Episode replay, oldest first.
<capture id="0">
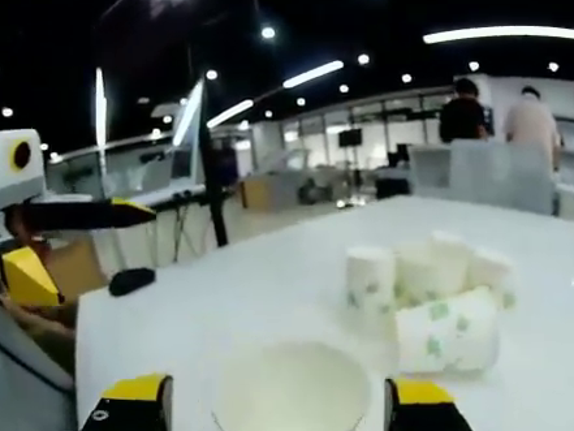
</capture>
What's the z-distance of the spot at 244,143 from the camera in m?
Estimated at 5.76 m.
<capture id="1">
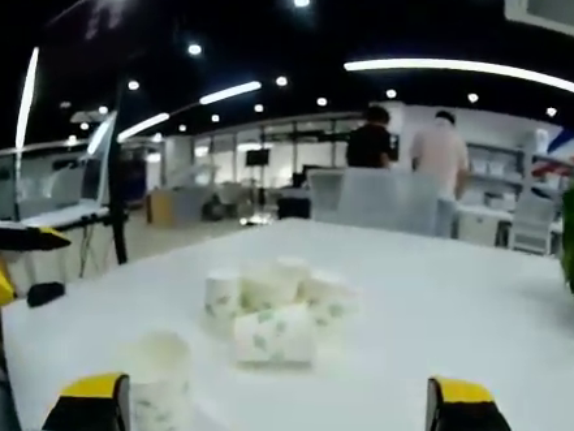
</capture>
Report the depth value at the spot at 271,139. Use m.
About 5.88 m from the camera.
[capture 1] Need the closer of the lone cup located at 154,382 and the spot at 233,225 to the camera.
The lone cup located at 154,382 is closest.
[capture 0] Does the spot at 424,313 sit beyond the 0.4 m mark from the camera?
No.
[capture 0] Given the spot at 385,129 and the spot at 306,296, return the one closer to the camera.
The spot at 306,296 is nearer.
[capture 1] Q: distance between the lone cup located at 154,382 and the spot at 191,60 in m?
Around 4.33 m, point to point.
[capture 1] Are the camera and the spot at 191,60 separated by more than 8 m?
No.
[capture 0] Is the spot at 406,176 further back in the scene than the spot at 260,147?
No.
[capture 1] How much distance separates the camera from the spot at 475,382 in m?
The camera is 0.22 m from the spot at 475,382.
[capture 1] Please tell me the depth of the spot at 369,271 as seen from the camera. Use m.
The spot at 369,271 sits about 0.59 m away.
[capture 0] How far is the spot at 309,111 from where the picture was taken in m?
Somewhere near 5.67 m.
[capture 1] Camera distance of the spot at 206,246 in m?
Looks like 0.81 m.
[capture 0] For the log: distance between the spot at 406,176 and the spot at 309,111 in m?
Estimated: 2.70 m.
